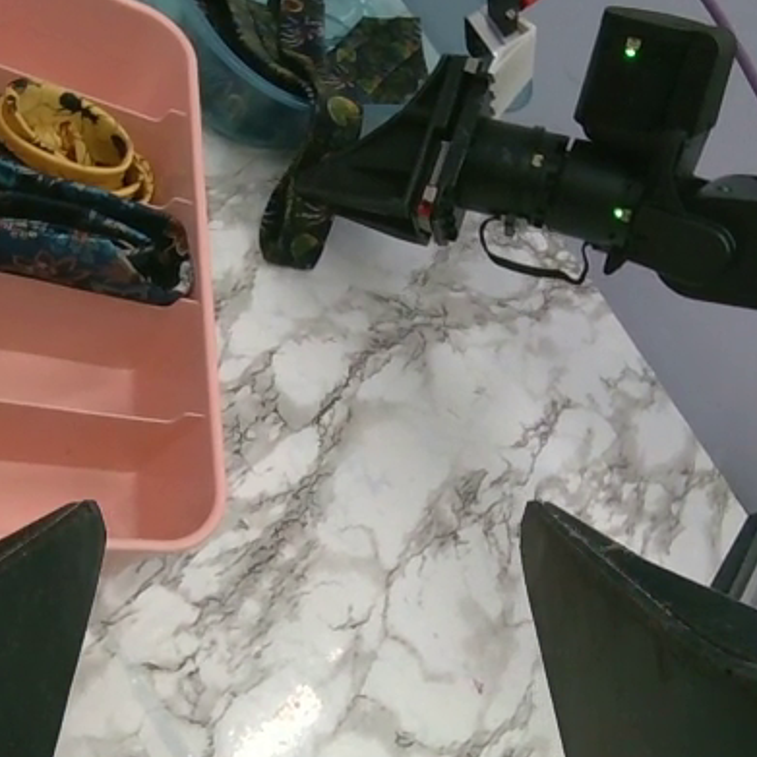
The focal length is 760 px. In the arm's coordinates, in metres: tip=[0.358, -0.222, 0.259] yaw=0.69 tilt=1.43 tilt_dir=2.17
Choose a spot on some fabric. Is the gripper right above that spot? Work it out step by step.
Fabric: at (107, 248)
Where the gripper would land: (20, 704)
Error right in the picture: about -0.022 m (measured parallel to the ground, though from here the point appears right of the landing spot)
Error up in the picture: about 0.158 m
Picture right, in the arm's axes = (cos(yaw), sin(yaw)) = (cos(0.69), sin(0.69)) = (0.771, 0.637)
Picture up, in the arm's axes = (-sin(yaw), cos(yaw)) = (-0.637, 0.771)
Move = error right * picture right + error up * picture up = -0.022 * (0.771, 0.637) + 0.158 * (-0.637, 0.771) = (-0.118, 0.108) m
New position = tip + move = (0.358, -0.222) + (-0.118, 0.108) = (0.240, -0.114) m
Distance to move = sqrt((-0.118)^2 + 0.108^2) = 0.160 m
Lined up (within 0.02 m)? 0.160 >= 0.02, so no
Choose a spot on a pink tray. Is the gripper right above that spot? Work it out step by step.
Pink tray: at (103, 424)
Where the gripper would land: (20, 704)
Error right in the picture: about 0.001 m
Error up in the picture: about 0.108 m
Picture right, in the arm's axes = (cos(yaw), sin(yaw)) = (cos(0.69), sin(0.69)) = (0.771, 0.637)
Picture up, in the arm's axes = (-sin(yaw), cos(yaw)) = (-0.637, 0.771)
Move = error right * picture right + error up * picture up = 0.001 * (0.771, 0.637) + 0.108 * (-0.637, 0.771) = (-0.068, 0.084) m
New position = tip + move = (0.358, -0.222) + (-0.068, 0.084) = (0.290, -0.138) m
Distance to move = sqrt((-0.068)^2 + 0.084^2) = 0.108 m
Lined up (within 0.02 m)? 0.108 >= 0.02, so no
